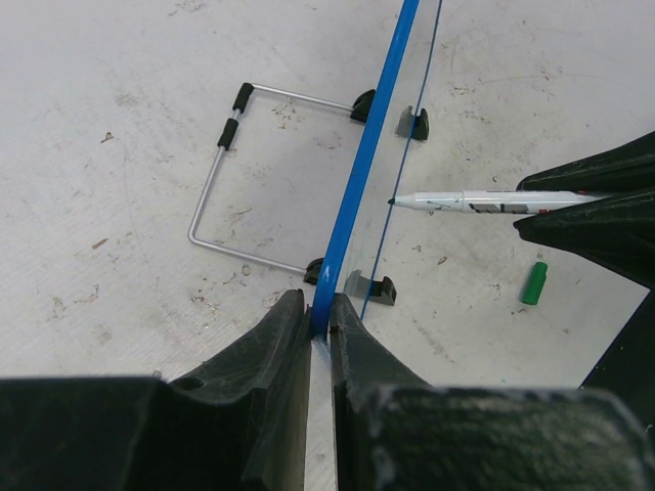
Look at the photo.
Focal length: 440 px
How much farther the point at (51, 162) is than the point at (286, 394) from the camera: 0.273 metres.
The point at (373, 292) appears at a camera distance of 0.356 metres.
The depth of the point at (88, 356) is 0.312 metres.
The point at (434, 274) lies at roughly 0.377 metres from the camera.
